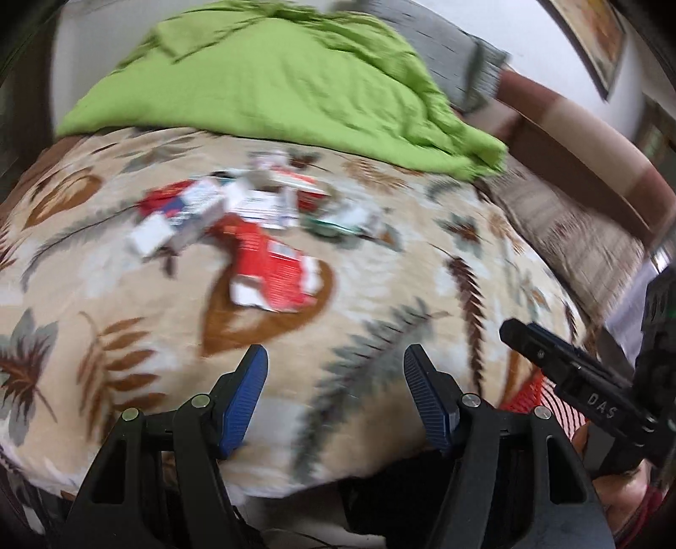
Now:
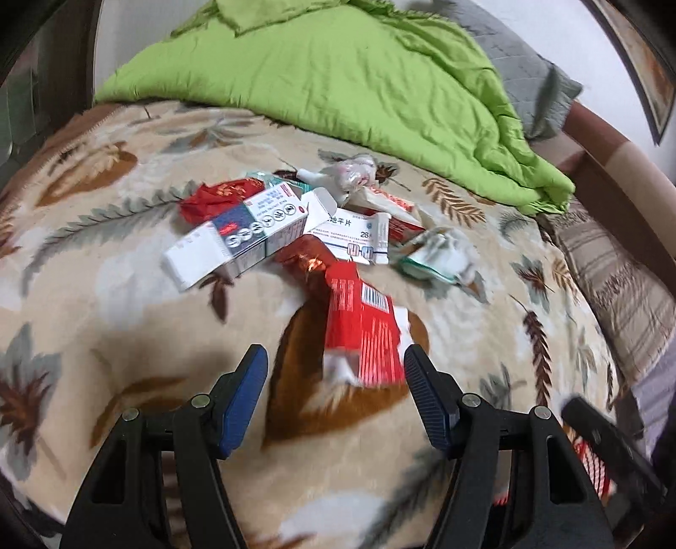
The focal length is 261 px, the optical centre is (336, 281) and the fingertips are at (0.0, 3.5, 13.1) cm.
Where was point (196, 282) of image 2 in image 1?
[151, 253]
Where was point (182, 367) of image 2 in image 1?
[142, 311]
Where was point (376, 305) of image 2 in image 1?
[284, 255]
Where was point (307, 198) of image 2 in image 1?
[229, 186]
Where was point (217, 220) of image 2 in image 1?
[162, 209]
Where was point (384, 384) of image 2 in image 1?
[291, 309]
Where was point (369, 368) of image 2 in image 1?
[277, 298]
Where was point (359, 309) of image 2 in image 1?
[267, 258]
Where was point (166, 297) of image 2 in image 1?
[131, 268]
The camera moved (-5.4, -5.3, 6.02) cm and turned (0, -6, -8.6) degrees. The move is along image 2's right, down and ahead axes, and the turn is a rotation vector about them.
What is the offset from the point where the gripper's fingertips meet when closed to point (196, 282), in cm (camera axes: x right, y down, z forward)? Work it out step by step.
Same point in image 1: (151, 253)
Lens distortion: too large to triangulate
Estimated depth: about 16.1 cm
Right of the camera: about -9.7 cm
Down from the camera: about 0.1 cm
From the fingertips = (right, down, depth) - fingertips = (-9.7, 0.1, 16.1) - (0.0, 3.5, 13.1) = (-9.7, -3.4, 3.0) cm
Between the fingers? no
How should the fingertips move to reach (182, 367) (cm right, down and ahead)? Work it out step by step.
Same point in image 1: (142, 311)
Lens distortion: too large to triangulate
Estimated depth: about 13.8 cm
Right of the camera: about -9.8 cm
Down from the camera: about 5.5 cm
From the fingertips = (right, down, depth) - fingertips = (-9.8, 5.5, 13.8) - (0.0, 3.5, 13.1) = (-9.8, 2.0, 0.7) cm
Between the fingers? no
